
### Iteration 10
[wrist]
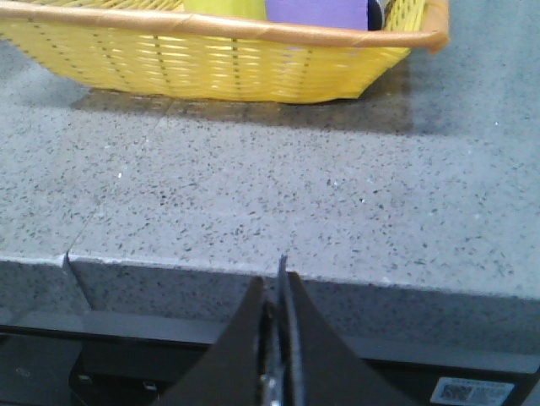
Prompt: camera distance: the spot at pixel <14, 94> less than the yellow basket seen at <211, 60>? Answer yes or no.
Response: no

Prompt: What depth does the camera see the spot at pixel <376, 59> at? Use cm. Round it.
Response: approximately 22 centimeters

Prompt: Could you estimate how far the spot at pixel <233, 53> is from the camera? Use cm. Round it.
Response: approximately 23 centimeters

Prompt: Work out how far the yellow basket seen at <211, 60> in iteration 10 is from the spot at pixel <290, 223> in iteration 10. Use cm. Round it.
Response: approximately 11 centimeters

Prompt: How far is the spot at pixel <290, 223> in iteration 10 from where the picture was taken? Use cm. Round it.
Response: approximately 19 centimeters


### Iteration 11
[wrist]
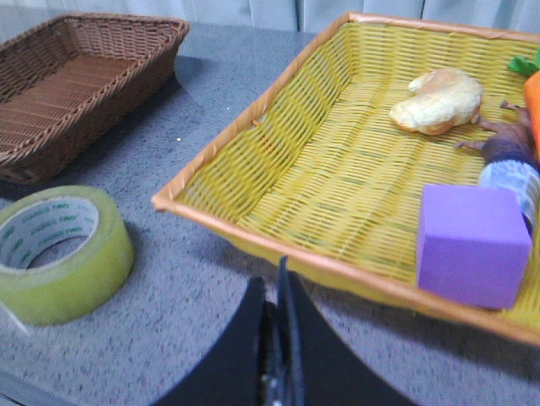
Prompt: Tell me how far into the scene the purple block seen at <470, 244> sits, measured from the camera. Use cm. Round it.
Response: approximately 26 centimeters

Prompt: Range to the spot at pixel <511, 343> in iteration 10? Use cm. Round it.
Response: approximately 18 centimeters

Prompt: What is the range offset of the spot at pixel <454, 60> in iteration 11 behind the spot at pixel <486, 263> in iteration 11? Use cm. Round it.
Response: approximately 24 centimeters


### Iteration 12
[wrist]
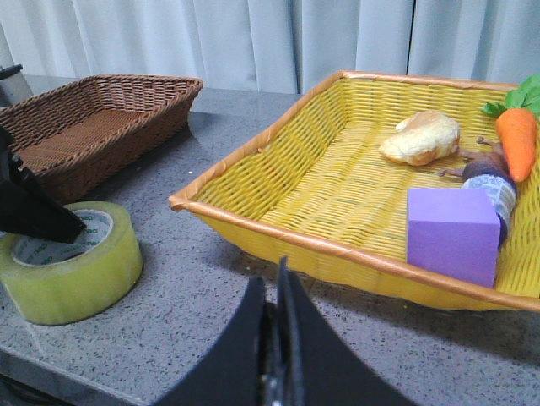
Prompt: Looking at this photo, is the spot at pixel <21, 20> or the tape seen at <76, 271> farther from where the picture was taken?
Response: the spot at pixel <21, 20>

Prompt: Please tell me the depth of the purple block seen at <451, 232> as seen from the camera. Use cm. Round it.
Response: approximately 29 centimeters

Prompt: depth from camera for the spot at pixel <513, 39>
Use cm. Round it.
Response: approximately 63 centimeters

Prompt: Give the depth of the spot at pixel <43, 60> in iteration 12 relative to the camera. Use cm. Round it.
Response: approximately 103 centimeters

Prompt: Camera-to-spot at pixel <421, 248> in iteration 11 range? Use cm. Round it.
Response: approximately 28 centimeters

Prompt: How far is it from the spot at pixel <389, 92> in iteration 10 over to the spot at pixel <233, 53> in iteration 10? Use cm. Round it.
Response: approximately 12 centimeters

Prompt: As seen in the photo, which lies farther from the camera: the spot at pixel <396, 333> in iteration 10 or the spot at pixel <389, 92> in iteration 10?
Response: the spot at pixel <389, 92> in iteration 10

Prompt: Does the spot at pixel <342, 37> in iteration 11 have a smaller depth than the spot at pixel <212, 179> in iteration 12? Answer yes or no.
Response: no

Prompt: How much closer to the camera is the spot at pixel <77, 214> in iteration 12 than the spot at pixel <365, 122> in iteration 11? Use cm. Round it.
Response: 9 centimeters

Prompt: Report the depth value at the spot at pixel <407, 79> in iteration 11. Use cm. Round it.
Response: approximately 53 centimeters

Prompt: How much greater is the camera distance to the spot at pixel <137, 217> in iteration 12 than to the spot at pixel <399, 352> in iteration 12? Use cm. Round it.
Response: approximately 17 centimeters

